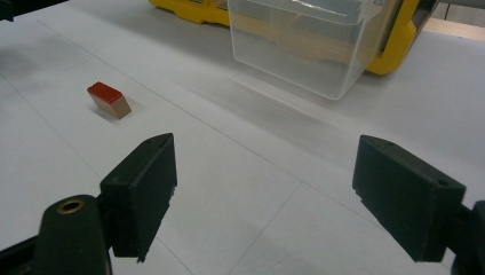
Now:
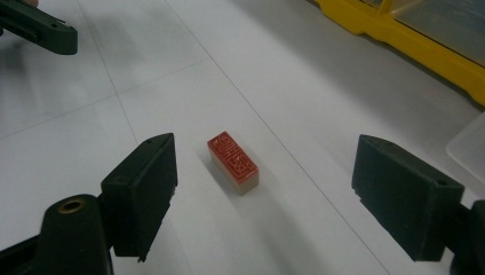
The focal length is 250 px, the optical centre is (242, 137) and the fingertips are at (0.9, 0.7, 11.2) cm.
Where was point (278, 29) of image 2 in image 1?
[146, 31]
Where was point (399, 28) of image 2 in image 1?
[219, 11]
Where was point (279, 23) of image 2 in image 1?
[147, 28]
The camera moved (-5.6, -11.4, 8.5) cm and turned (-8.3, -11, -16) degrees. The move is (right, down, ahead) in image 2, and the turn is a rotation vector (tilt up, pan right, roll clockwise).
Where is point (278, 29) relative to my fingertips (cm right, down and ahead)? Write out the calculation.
Same point in image 1: (146, 31)
Lens distortion: small
Corrected for the turn = (146, 31) rotated by (8.3, 11, 16) degrees = (230, -26)
Disparity in y = -26 − 29 = -55 px
Pixels from centre = -26 − 137 = -163 px
Depth = (focal length × move down − pixels from centre × move ahead) / disparity = (250 × (-11.4) − (-163) × 8.5) / (-55) = (-2850 − (-1385.5)) / (-55) = -1464.5 / (-55) = 26.6 cm
Right of the camera = (x − centre x) × depth / focal length = (278 − 242) × 26.6 / 250 = 3.8 cm
Down from the camera = (y − centre y) × depth / focal length = (29 − 137) × 26.6 / 250 = -11.5 cm
Offset = (right, down, depth) − fingertips = (3.8, -11.5, 26.6) − (0.9, 0.7, 11.2) = (2.9, -12.2, 15.4) cm
Between the fingers? no
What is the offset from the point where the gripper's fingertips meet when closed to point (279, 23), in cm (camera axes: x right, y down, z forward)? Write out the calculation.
Same point in image 1: (147, 28)
Lens distortion: small
Corrected for the turn = (147, 28) rotated by (8.3, 11, 16) degrees = (232, -29)
Disparity in y = -29 − 23 = -52 px
Pixels from centre = -29 − 137 = -166 px
Depth = (focal length × move down − pixels from centre × move ahead) / disparity = (250 × (-11.4) − (-166) × 8.5) / (-52) = (-2850 − (-1411)) / (-52) = -1439 / (-52) = 27.7 cm
Right of the camera = (x − centre x) × depth / focal length = (279 − 242) × 27.7 / 250 = 4.1 cm
Down from the camera = (y − centre y) × depth / focal length = (23 − 137) × 27.7 / 250 = -12.6 cm
Offset = (right, down, depth) − fingertips = (4.1, -12.6, 27.7) − (0.9, 0.7, 11.2) = (3.2, -13.3, 16.5) cm
Between the fingers? no
